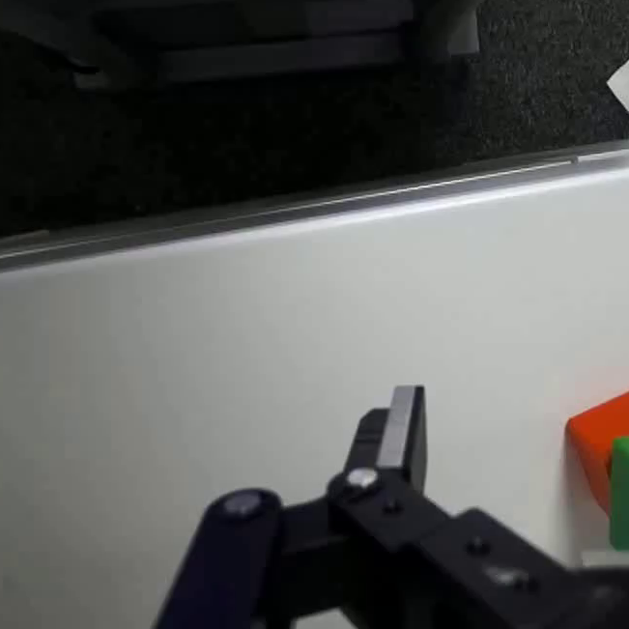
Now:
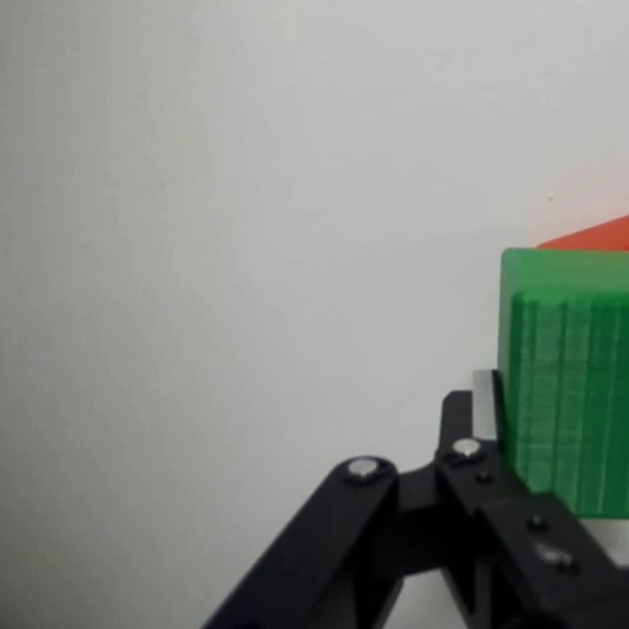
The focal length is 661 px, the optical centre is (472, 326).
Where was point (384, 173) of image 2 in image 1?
[462, 385]
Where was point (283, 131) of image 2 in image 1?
[391, 366]
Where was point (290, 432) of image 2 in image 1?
hidden
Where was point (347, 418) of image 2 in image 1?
hidden
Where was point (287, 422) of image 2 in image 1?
hidden
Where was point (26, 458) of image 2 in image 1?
out of view
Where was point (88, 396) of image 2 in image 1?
hidden
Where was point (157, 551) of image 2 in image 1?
out of view
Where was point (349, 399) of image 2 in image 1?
hidden
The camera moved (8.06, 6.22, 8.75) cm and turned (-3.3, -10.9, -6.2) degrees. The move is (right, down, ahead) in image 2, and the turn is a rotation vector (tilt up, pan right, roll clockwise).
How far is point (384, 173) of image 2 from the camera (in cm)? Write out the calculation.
Match in image 1: (462, 385)
Lens distortion: small
With the camera's turn undone = (462, 385) rotated by (3.3, 10.9, 6.2) degrees = (584, 353)
Parallax in x = 584 - 384 = 200 px
Pixels from centre = 584 - 472 = 112 px
Depth = (focal length × move right - pixels from centre × move ahead) / parallax = (661 × 8.06 - 112 × 8.75) / 200 = (5327.66 - 980) / 200 = 4347.66 / 200 = 21.7 cm
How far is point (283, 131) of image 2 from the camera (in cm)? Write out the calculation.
Match in image 1: (391, 366)
Lens distortion: small
With the camera's turn undone = (391, 366) rotated by (3.3, 10.9, 6.2) degrees = (515, 326)
Parallax in x = 515 - 283 = 232 px
Pixels from centre = 515 - 472 = 43 px
Depth = (focal length × move right - pixels from centre × move ahead) / parallax = (661 × 8.06 - 43 × 8.75) / 232 = (5327.66 - 376.25) / 232 = 4951.41 / 232 = 21.3 cm
